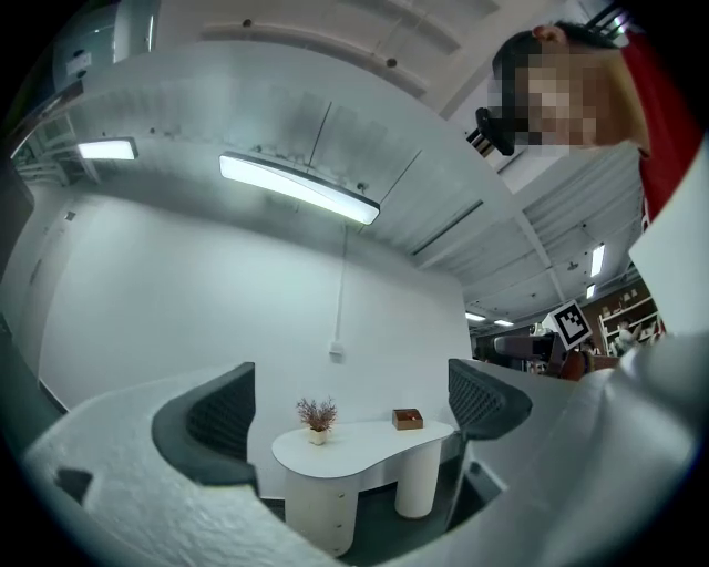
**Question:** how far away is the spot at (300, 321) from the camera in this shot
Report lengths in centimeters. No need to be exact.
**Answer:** The spot at (300, 321) sits about 123 centimeters away.

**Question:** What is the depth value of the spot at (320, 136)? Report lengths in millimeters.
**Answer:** The spot at (320, 136) sits about 973 millimeters away.

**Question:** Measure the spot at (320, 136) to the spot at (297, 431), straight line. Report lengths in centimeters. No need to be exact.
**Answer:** They're about 200 centimeters apart.

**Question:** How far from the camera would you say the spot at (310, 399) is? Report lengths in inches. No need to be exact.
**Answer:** It's roughly 41 inches from the lens.

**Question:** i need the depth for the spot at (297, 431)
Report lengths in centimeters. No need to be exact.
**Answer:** 81 centimeters from the camera.

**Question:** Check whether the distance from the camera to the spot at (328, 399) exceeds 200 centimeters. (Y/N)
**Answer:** N.

